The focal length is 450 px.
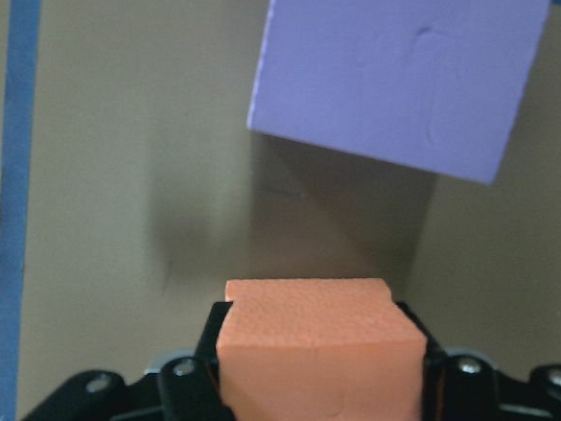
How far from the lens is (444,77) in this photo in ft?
0.336

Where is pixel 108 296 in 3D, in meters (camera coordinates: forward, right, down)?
(0.174, -0.067, 0.034)

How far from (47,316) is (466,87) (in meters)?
0.167

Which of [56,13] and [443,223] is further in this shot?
[443,223]

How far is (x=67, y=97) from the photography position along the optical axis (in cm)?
15.9

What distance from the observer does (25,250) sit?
0.169 metres

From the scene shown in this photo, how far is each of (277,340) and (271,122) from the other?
0.175 feet

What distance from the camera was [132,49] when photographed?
0.512 feet

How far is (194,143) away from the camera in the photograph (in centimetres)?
16.3

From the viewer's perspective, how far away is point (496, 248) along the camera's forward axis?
177 mm

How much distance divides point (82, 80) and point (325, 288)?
112 millimetres

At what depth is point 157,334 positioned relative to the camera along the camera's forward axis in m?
0.178

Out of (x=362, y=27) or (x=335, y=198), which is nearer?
(x=362, y=27)

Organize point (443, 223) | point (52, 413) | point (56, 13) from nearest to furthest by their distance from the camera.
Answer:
point (52, 413)
point (56, 13)
point (443, 223)

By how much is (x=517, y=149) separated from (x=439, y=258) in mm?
50

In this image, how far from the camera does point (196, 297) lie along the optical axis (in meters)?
0.176

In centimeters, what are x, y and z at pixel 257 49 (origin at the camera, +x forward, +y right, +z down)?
(15.8, -0.8, -5.6)

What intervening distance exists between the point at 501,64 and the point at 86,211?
14.2cm

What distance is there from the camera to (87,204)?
166 millimetres

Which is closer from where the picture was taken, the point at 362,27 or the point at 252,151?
the point at 362,27

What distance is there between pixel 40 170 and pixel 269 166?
8.4 cm

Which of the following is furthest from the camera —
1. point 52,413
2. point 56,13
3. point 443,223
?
point 443,223

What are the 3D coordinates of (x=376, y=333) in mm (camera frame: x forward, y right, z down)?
(119, 26, 33)
